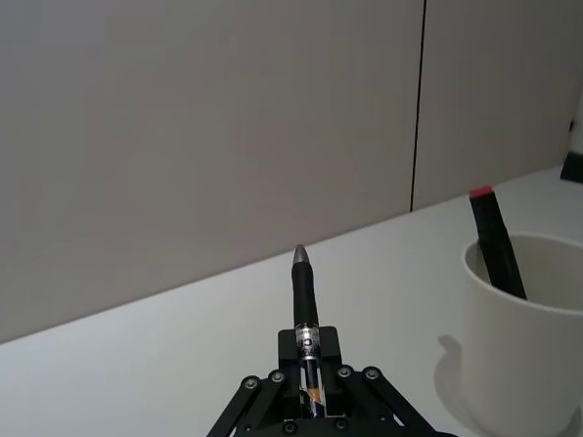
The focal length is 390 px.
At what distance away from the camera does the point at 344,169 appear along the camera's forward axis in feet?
1.599

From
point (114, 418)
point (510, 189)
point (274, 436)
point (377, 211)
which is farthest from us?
point (510, 189)

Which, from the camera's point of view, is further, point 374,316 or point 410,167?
point 410,167

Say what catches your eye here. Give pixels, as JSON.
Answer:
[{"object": "pen", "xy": [305, 286]}]

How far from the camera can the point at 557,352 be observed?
0.195m

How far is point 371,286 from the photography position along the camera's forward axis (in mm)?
410

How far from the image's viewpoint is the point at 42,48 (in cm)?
29.6

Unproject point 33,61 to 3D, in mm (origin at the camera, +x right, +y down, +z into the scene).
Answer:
(-201, -123, 296)

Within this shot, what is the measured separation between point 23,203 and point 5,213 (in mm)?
16

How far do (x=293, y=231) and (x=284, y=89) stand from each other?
0.556ft

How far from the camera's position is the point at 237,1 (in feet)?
1.166

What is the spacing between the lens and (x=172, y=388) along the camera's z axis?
0.982 ft

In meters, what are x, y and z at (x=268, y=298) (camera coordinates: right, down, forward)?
(-0.024, 0.082, 0.399)

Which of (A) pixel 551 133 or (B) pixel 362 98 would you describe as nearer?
(B) pixel 362 98

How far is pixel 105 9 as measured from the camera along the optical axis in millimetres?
307

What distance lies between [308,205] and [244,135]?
0.125 metres

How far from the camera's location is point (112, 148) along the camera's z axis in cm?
34.6

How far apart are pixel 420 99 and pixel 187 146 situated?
12.45 inches
